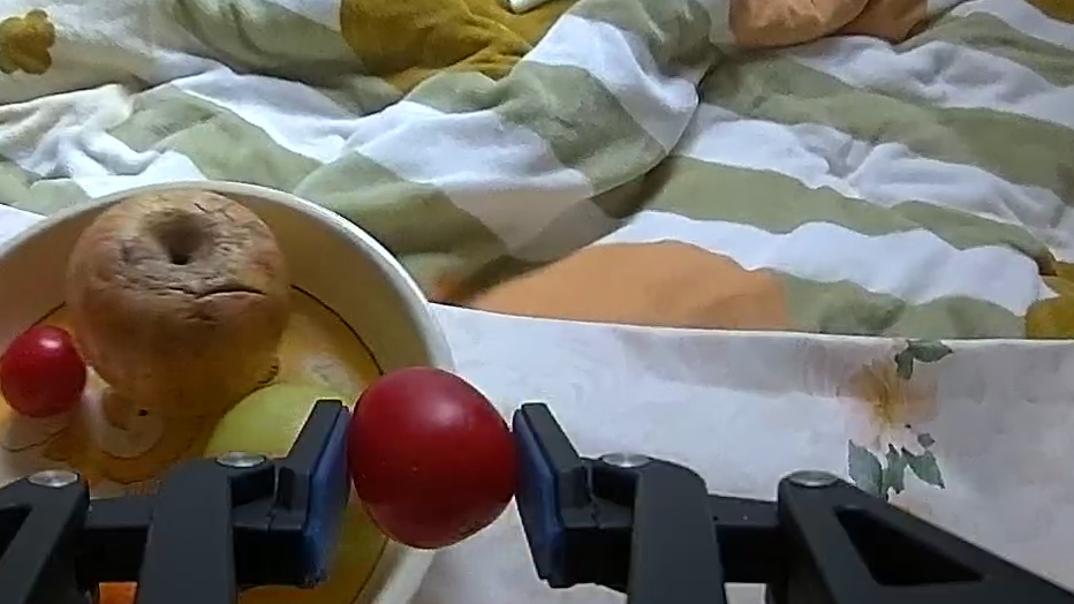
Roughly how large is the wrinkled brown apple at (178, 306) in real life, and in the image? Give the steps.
Real span ≈ 6.8 cm
Edge pixels: (178, 190), (178, 415)
Span in pixels = 415 - 190 = 225 px
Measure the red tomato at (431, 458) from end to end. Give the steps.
Real span ≈ 2.9 cm
Edge pixels: (379, 380), (478, 529)
Span in pixels = sqrt((478 - 379)^2 + (529 - 380)^2) = 179 px
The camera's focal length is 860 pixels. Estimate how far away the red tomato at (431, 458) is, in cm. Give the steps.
Distance from the camera = focal length * real span / span in pixels = 860 * 2.9 / 179 = 13.9 cm
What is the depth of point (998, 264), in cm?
43.9
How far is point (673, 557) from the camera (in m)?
0.08
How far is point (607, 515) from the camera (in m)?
0.10
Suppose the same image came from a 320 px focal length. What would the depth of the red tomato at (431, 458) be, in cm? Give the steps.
Distance from the camera = focal length * real span / span in pixels = 320 * 2.9 / 179 = 5.2 cm
